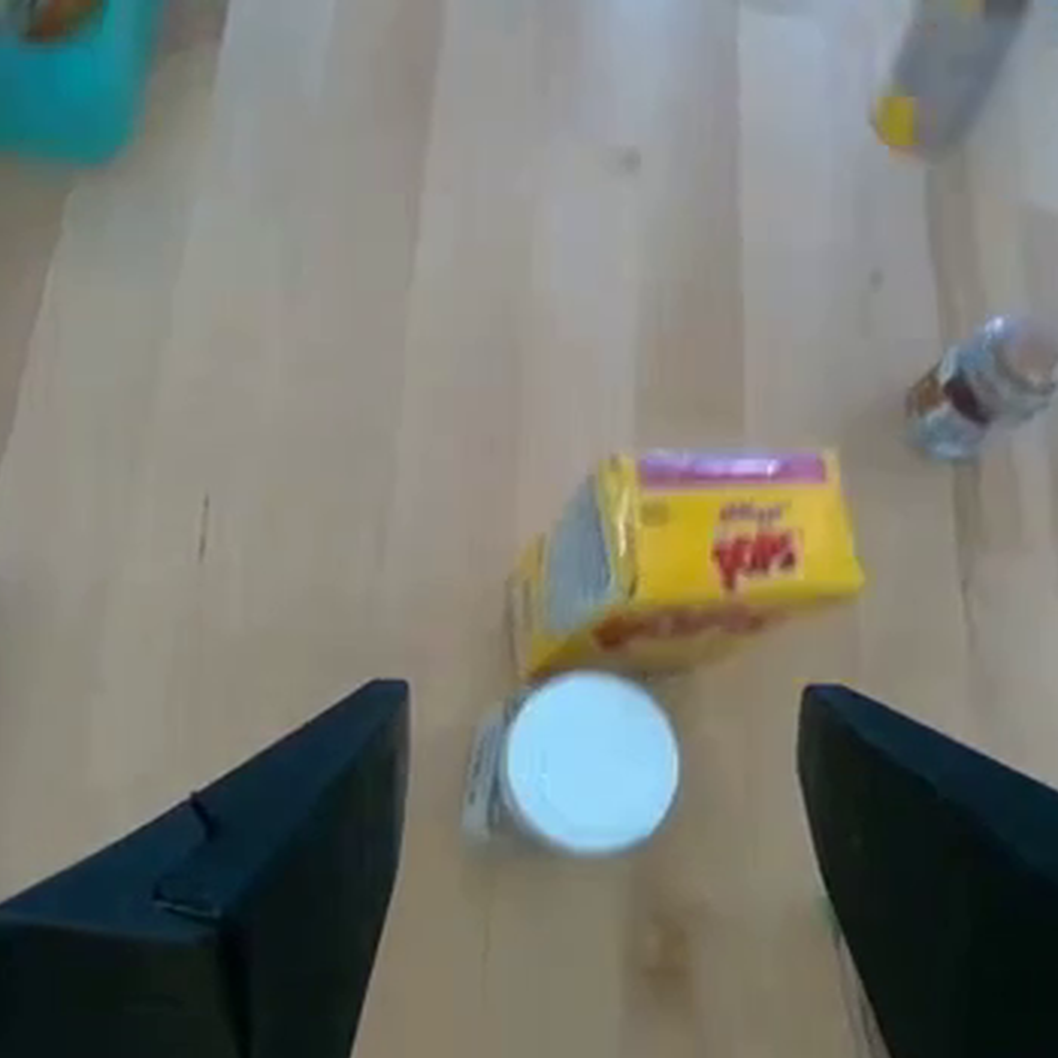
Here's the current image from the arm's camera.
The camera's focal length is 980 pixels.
Input: For someone facing the lens head-on, which arm, left or right, could reach the yellow box at pixel (x=693, y=545) without crossing their body?
Output: Left
Input: If we cropped this photo down to only its right half, would the seasoning jar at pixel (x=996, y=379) still be in it?
Output: Yes
Input: Would turning the camera to the right make the yellow box at pixel (x=693, y=545) drift toward the edge of the frame?
Output: No
